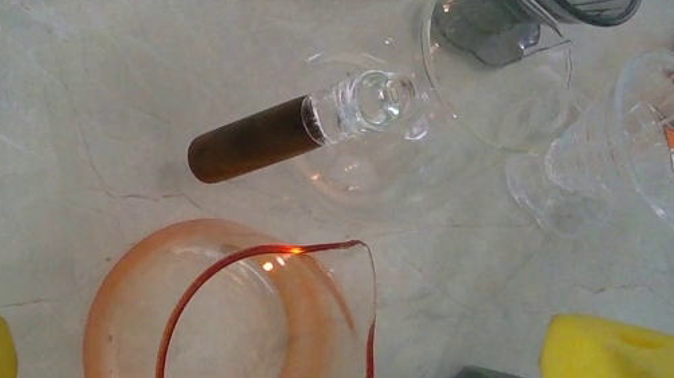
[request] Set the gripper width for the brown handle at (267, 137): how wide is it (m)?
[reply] 0.020 m
